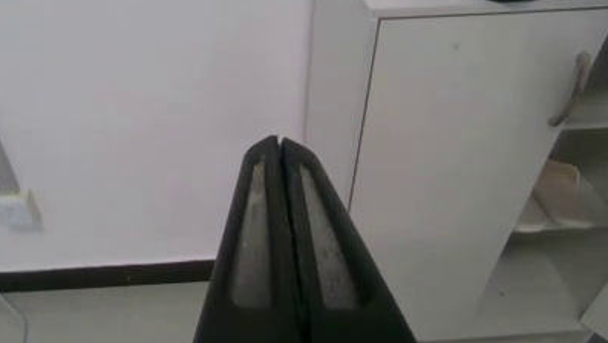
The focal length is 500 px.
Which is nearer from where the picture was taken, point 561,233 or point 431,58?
point 431,58

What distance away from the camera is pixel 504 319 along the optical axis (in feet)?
3.106

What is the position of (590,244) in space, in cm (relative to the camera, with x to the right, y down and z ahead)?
(47.7, 12.3, 91.9)

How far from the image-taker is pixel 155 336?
99.0 cm

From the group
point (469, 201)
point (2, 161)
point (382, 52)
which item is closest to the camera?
point (382, 52)

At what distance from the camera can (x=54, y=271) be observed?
3.284ft

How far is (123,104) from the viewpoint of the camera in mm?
794

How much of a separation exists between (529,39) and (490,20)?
0.166 ft

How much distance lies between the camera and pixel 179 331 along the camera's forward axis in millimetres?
1002

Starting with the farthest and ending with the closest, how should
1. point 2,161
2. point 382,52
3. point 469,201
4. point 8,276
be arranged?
1. point 8,276
2. point 2,161
3. point 469,201
4. point 382,52

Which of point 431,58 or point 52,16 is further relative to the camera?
point 52,16

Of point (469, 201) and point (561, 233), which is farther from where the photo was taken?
point (561, 233)

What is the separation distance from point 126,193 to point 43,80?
0.261 metres

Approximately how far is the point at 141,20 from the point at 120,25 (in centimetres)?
3.3

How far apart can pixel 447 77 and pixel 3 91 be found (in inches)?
25.45

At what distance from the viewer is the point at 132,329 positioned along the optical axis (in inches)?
39.06

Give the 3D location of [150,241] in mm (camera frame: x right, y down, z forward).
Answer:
(-314, 142, 1000)

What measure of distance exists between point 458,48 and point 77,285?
899 millimetres

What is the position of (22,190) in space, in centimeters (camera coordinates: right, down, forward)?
(-51.2, 3.5, 86.0)

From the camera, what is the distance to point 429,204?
0.663 m

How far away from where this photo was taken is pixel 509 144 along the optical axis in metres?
0.618

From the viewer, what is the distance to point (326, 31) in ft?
2.180

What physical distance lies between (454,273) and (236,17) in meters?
0.492
